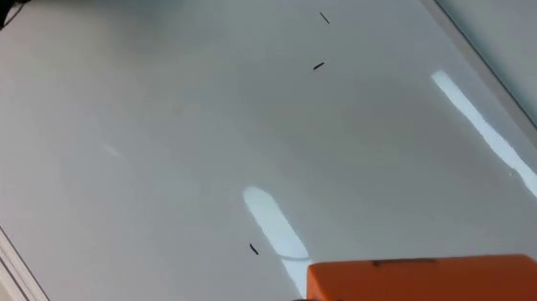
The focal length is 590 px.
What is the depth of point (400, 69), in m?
0.464
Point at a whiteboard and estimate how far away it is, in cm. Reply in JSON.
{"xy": [149, 128], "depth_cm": 41.5}
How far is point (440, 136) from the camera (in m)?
0.454
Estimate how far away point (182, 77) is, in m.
0.429
